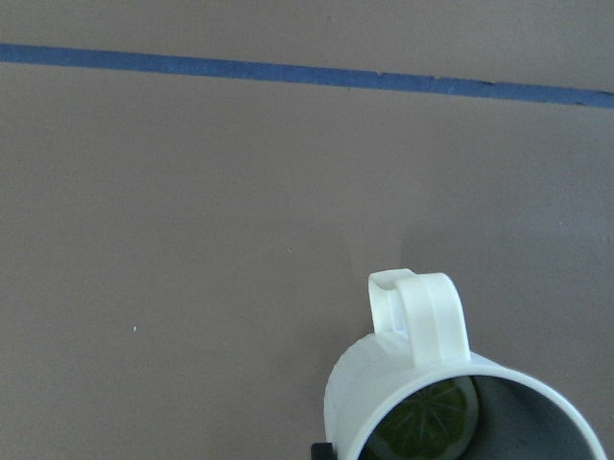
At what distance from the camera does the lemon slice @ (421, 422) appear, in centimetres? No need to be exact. 19 centimetres
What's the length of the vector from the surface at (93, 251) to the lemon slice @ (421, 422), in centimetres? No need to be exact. 18 centimetres
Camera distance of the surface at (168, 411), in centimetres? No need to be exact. 23 centimetres
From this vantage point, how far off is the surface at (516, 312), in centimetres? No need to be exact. 25 centimetres
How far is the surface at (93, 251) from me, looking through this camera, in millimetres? 232 millimetres
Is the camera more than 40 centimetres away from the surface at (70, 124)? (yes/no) no
